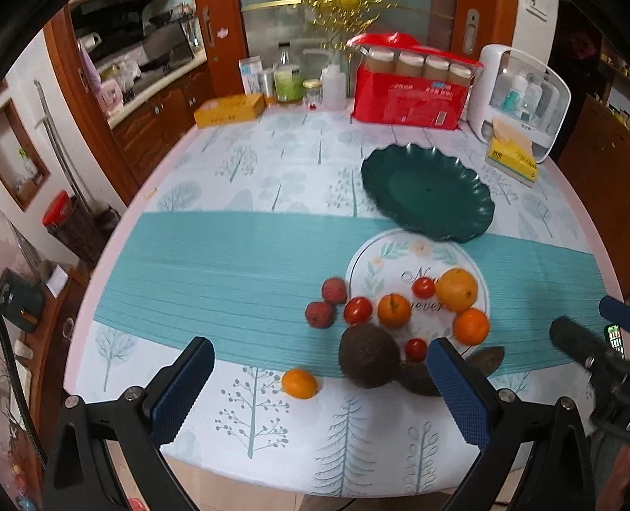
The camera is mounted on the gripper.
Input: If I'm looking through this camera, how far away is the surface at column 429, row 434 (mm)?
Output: 198 mm
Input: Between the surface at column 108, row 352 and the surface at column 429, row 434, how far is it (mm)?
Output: 410 mm
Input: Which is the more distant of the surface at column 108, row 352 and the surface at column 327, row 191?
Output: The surface at column 327, row 191
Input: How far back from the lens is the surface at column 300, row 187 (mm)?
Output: 410 mm
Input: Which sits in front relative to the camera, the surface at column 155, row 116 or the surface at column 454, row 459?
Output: The surface at column 454, row 459
